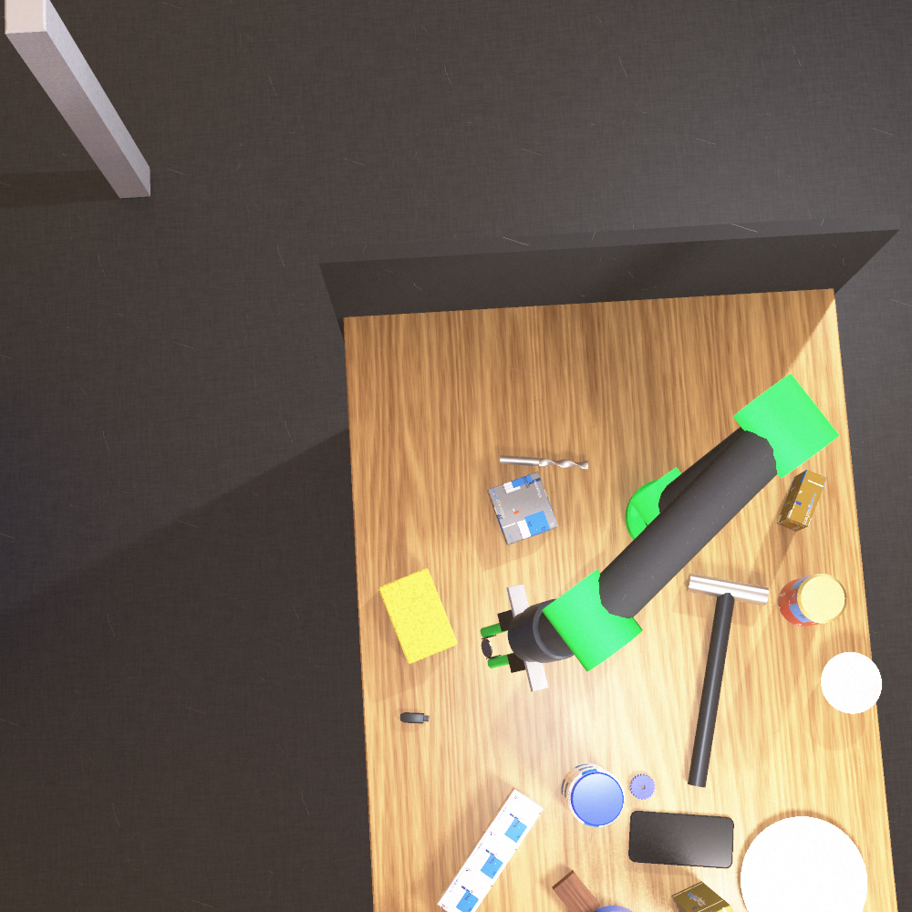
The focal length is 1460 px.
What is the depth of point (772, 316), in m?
2.11
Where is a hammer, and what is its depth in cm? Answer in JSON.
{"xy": [716, 660], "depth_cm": 200.8}
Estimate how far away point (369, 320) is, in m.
2.10
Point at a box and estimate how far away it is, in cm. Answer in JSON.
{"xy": [802, 501], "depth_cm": 199.4}
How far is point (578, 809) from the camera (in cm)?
186.0
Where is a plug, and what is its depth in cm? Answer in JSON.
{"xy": [413, 718], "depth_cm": 201.2}
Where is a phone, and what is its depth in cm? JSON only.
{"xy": [681, 839], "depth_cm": 198.9}
